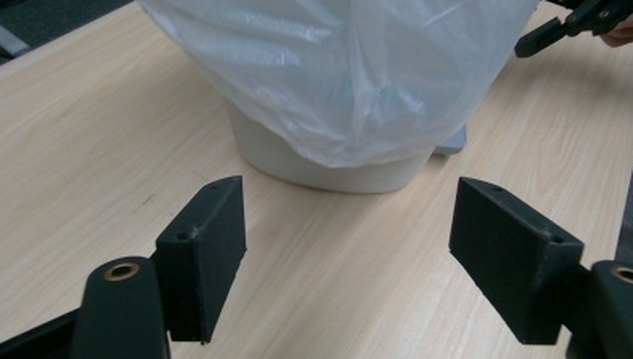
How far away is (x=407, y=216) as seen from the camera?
0.979ft

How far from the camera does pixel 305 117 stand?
17.5 centimetres

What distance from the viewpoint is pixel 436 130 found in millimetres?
182

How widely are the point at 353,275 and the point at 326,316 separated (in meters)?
0.038

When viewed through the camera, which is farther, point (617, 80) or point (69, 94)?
point (617, 80)

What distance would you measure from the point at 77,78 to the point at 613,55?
2.116ft

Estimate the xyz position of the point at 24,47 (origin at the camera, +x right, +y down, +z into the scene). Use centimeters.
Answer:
(-116.1, -52.7, 137.4)

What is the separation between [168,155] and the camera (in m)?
0.318

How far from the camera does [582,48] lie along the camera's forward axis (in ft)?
1.460

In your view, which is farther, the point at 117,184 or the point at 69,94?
the point at 69,94

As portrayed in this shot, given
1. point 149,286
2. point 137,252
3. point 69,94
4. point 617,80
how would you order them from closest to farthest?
point 149,286
point 137,252
point 69,94
point 617,80

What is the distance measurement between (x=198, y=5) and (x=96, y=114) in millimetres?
262

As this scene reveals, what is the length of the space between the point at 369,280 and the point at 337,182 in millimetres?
82

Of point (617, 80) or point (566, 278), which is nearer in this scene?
point (566, 278)

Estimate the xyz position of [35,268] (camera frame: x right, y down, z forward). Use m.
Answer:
(-0.208, 0.066, 0.256)

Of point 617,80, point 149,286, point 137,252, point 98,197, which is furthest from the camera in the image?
point 617,80

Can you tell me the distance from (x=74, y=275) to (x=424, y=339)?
260 millimetres

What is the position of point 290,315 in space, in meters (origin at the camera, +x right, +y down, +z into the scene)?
(-0.018, 0.097, 0.249)

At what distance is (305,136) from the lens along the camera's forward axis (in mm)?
183

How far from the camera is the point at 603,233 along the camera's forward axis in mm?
299

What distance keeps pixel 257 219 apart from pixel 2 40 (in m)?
1.736

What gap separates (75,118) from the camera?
1.105 feet

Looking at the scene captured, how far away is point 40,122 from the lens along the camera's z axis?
13.08 inches
